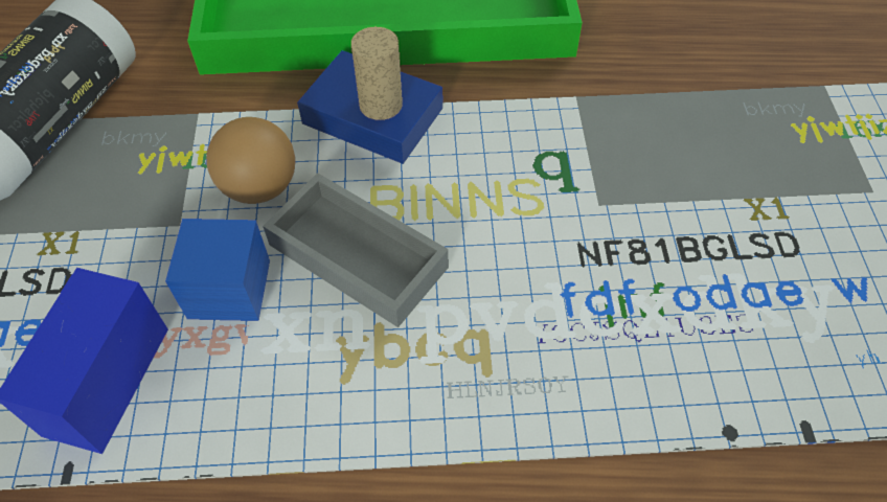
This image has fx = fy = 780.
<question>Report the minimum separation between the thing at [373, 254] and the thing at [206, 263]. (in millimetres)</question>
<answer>7 millimeters</answer>
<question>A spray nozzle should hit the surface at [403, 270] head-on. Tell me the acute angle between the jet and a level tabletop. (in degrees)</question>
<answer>90°</answer>
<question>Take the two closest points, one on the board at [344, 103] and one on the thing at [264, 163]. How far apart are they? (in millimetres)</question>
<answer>26 millimeters</answer>
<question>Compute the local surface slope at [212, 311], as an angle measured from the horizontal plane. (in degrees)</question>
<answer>90°</answer>
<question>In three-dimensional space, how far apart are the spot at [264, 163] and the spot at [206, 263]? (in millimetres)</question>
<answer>58 millimeters</answer>
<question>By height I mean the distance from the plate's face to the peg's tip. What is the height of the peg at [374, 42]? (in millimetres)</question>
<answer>42 millimeters</answer>
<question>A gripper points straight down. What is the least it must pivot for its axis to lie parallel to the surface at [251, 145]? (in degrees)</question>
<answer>65°</answer>
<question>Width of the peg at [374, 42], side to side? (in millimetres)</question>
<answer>23 millimeters</answer>
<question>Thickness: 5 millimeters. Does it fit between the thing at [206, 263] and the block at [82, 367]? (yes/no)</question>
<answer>Yes</answer>
